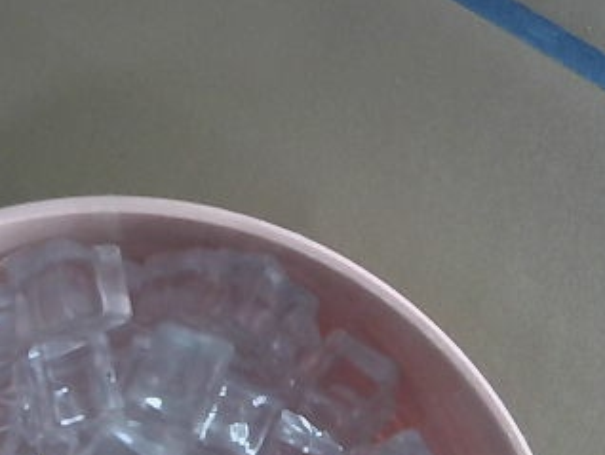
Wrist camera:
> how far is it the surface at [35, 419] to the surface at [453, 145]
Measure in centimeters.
15.5
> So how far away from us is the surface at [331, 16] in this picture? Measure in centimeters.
28.6
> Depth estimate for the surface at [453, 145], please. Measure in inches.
11.4
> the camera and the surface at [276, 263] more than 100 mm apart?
Yes.
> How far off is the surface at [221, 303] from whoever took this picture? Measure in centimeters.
22.3
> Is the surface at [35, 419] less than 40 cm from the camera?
Yes.
